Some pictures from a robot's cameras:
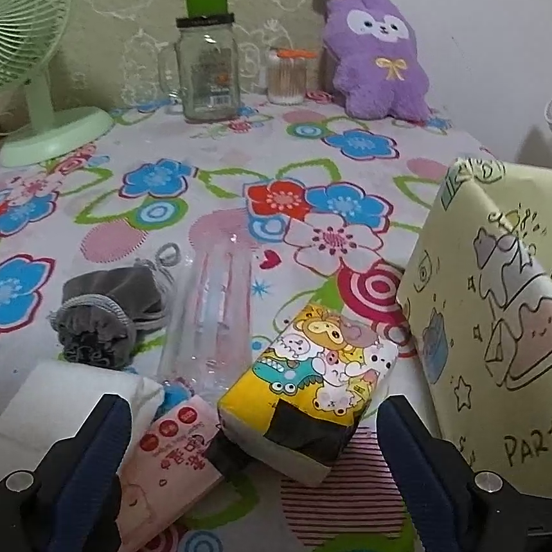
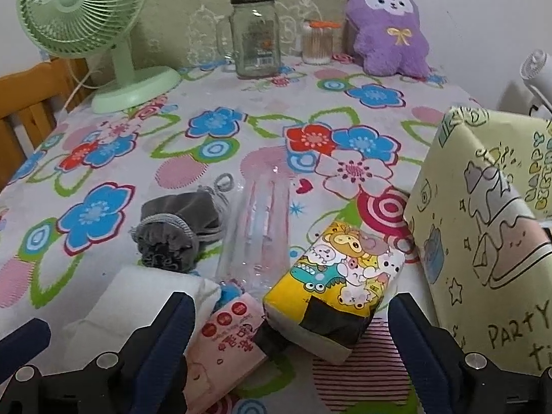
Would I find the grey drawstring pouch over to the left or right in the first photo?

Left

